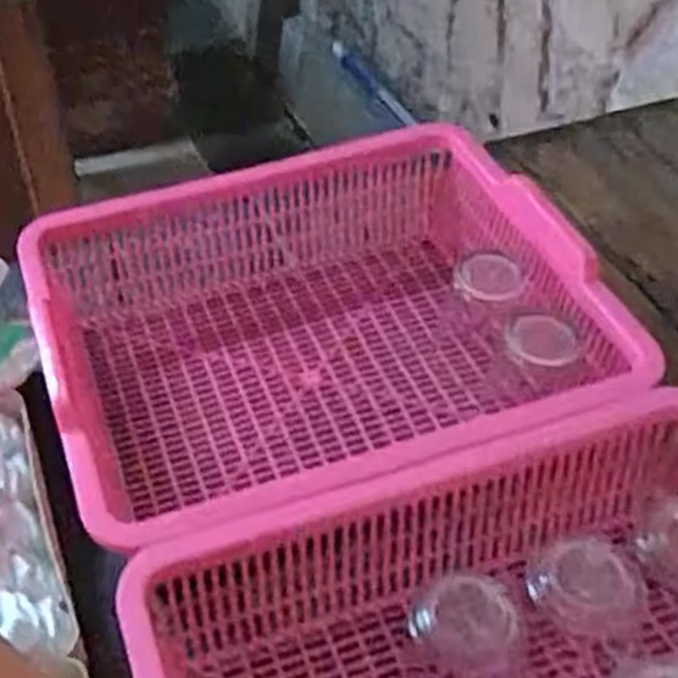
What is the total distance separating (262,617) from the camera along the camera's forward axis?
62.0 cm

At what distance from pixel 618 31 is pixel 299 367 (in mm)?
765

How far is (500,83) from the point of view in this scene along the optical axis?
1.568m

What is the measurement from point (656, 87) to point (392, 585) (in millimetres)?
865

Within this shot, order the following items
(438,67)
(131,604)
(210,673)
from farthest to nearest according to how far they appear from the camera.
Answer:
(438,67) > (210,673) > (131,604)

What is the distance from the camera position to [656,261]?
90.4cm

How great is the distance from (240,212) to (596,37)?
719mm

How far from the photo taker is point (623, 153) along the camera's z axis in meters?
0.988

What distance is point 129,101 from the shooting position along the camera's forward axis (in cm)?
175.0

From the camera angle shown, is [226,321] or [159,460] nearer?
[159,460]

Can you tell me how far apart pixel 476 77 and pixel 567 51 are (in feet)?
0.891

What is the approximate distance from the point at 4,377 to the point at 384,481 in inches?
11.44

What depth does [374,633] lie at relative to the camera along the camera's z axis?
628 mm

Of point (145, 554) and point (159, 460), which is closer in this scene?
point (145, 554)

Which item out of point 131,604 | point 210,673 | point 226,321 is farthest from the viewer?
point 226,321

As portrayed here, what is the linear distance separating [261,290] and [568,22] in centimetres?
76.7

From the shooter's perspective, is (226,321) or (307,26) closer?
(226,321)

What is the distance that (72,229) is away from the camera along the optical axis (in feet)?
2.523

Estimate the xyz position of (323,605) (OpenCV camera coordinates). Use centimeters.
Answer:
(-1.2, 16.9, 63.2)

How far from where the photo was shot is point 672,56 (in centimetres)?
120.5

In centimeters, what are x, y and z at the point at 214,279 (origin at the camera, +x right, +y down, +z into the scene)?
(-10.8, -5.1, 81.7)

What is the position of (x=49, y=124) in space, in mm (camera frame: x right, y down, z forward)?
(-378, -279, 1198)

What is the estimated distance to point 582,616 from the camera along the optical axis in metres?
0.601
